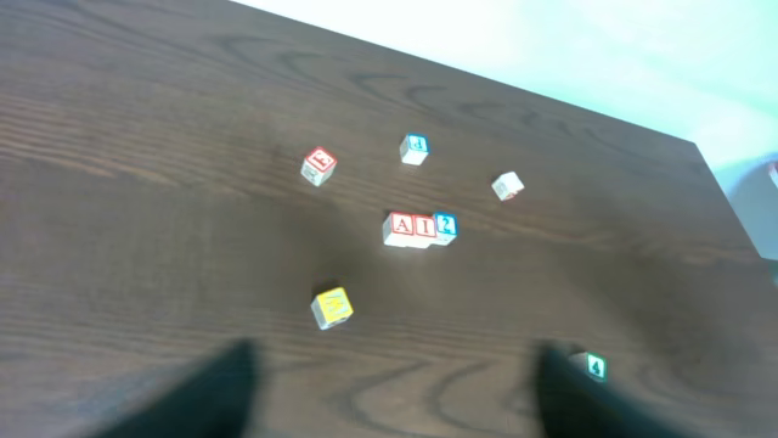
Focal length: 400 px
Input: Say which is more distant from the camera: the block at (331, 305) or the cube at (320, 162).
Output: cube
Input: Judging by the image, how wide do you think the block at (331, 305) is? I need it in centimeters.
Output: 3.6
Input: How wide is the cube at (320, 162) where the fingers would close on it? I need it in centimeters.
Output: 4.2
